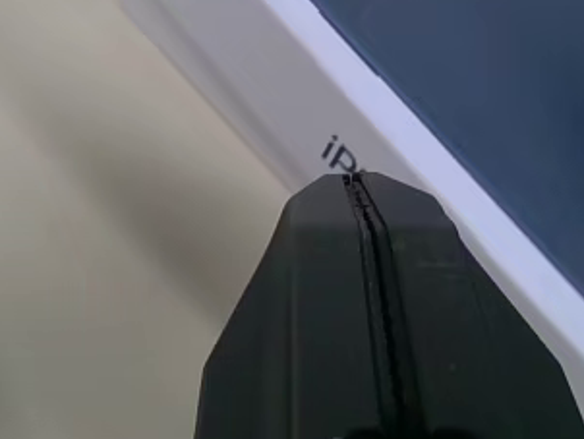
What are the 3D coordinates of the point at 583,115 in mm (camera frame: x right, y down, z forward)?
(54, -20, 141)

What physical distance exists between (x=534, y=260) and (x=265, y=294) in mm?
62

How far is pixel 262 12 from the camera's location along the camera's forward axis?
0.455ft

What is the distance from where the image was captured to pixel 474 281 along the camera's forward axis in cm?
7.2

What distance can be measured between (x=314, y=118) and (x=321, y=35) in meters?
0.01

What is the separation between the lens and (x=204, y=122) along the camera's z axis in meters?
0.17

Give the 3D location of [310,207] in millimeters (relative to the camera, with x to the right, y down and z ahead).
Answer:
(2, -1, 84)

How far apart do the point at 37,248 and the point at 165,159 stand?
32 millimetres

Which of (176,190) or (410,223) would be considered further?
(176,190)

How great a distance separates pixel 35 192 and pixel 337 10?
6.8 centimetres

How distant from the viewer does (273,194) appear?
0.521 feet

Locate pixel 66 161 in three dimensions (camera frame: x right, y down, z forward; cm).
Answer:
(-4.5, -1.2, 15.2)

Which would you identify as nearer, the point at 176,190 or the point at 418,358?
the point at 418,358

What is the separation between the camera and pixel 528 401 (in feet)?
0.21

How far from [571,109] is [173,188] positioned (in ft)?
0.26

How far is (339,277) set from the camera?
72 millimetres

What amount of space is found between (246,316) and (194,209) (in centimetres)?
8.3

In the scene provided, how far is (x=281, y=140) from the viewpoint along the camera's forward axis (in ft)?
0.50

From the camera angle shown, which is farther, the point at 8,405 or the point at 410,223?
the point at 8,405

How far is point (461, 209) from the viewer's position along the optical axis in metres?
0.12

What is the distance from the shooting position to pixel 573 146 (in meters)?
0.14
